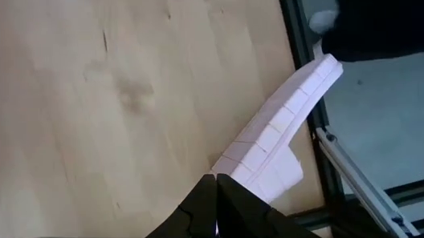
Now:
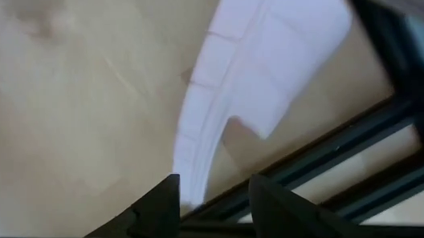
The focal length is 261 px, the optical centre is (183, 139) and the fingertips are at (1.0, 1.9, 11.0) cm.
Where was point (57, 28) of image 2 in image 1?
[143, 105]
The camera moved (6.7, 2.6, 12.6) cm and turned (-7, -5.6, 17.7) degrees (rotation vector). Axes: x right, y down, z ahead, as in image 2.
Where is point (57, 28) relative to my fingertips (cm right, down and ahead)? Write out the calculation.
In image 1: (143, 105)
Lens distortion: small
With the camera's turn undone = (143, 105) rotated by (7, 5.6, -17.7) degrees = (154, 83)
Disparity in x = 154 - 57 = 97 px
Pixels from centre = 154 - 183 = -29 px
Depth = (focal length * move right - pixels from centre * move ahead) / disparity = (261 * 6.7 - (-29) * 12.6) / 97 = (1748.7 - (-365.4)) / 97 = 2114.1 / 97 = 21.8 cm
Right of the camera ~ -10.7 cm
Down from the camera ~ -9.5 cm
Offset = (right, down, depth) - fingertips = (-10.7, -9.5, 21.8) - (1.0, 1.9, 11.0) = (-11.7, -11.4, 10.8) cm
Would closing now pinch that exact spot? no
